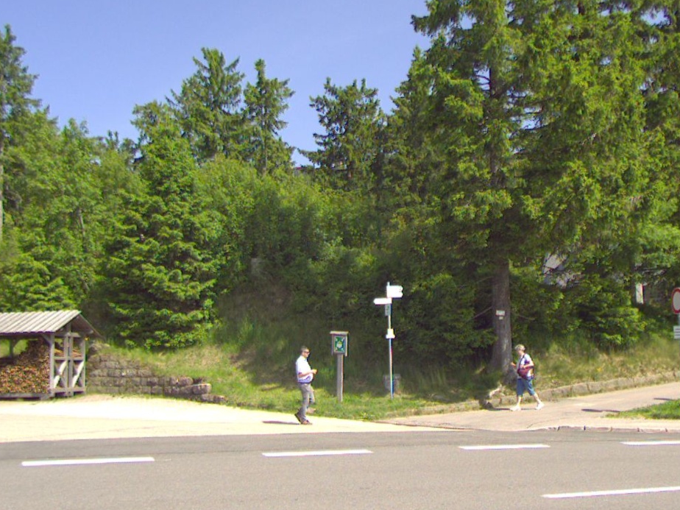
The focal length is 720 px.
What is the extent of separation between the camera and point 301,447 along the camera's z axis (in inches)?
384

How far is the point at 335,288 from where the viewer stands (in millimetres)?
26622

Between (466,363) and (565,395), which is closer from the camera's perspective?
(565,395)

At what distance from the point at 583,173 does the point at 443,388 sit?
6.68 metres

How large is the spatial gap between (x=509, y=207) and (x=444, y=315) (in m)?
3.43

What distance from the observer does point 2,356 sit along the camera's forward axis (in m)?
25.1

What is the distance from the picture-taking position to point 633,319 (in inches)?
926

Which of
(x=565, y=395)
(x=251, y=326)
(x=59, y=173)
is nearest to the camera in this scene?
(x=565, y=395)

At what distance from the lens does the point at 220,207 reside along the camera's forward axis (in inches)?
1194

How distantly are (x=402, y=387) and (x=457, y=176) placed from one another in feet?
23.7

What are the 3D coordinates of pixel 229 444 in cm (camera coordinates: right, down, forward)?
(-155, 254, 992)

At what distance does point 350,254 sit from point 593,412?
44.2ft

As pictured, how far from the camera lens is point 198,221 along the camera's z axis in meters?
28.0

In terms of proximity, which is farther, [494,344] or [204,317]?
[204,317]

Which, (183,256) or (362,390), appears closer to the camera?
(362,390)

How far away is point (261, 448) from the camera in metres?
9.55

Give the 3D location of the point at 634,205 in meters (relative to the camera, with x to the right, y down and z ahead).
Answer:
(7.54, -1.18, 19.01)

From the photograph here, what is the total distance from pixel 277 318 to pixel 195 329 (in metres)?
3.09

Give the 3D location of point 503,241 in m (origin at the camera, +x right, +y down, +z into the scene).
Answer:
(4.48, -0.35, 20.11)

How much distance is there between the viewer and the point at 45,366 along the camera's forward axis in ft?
76.5

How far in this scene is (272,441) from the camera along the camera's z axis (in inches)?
413

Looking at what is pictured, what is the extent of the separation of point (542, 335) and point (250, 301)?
1062 cm

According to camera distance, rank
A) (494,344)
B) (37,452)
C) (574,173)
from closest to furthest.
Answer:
(37,452) → (574,173) → (494,344)
